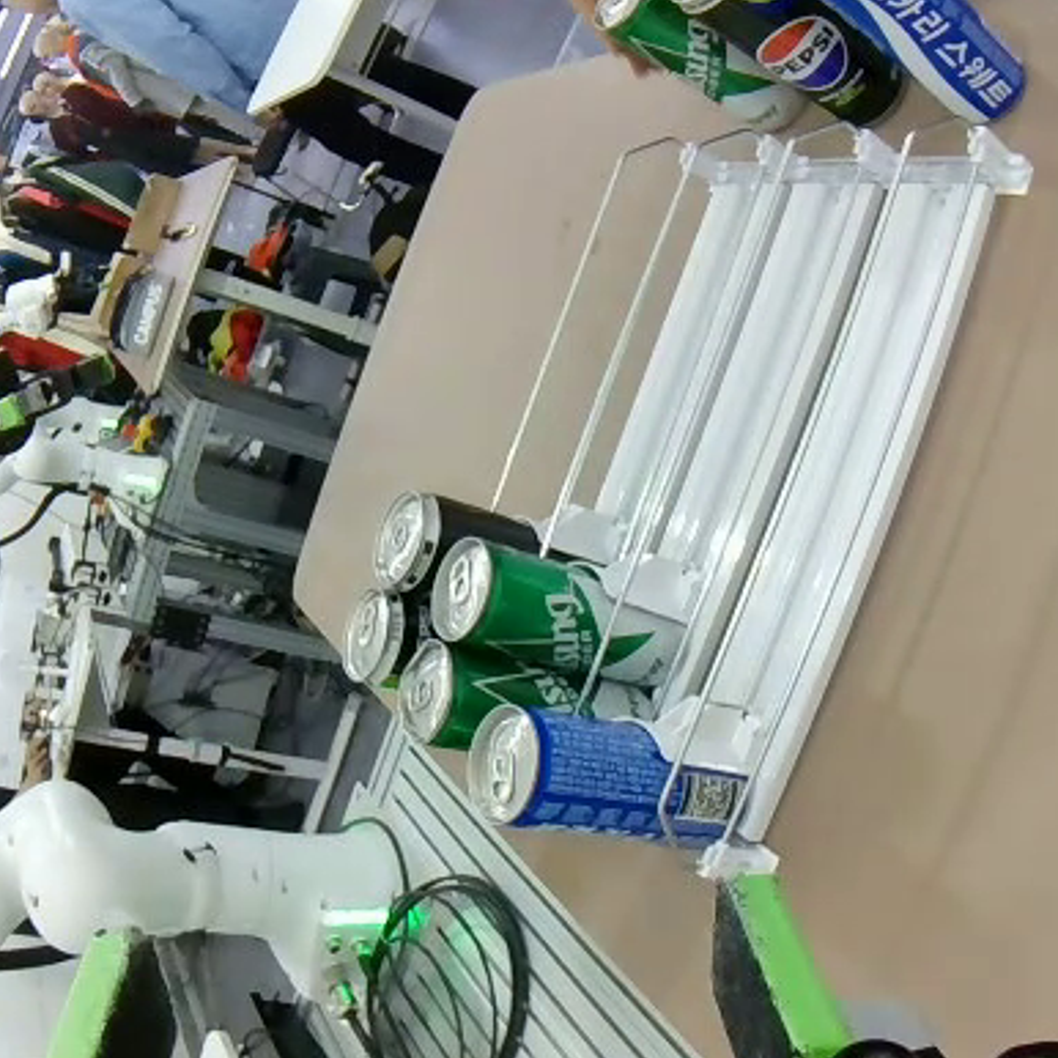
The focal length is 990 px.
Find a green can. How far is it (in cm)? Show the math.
Location: (527, 607)
Edges: (542, 664), (572, 565)
Apparent span = √((572 − 542)² + (664 − 565)²) = 103 px
True span ≈ 5.2 cm
Depth = focal length × true span / apparent span = 990 × 5.2 / 103 = 50.0 cm
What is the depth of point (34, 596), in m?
2.71
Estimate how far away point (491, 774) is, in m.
0.43
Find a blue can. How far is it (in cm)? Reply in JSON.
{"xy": [911, 12], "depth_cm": 36.3}
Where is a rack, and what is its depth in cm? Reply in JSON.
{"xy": [735, 519], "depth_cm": 52.4}
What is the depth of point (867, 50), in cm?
45.2
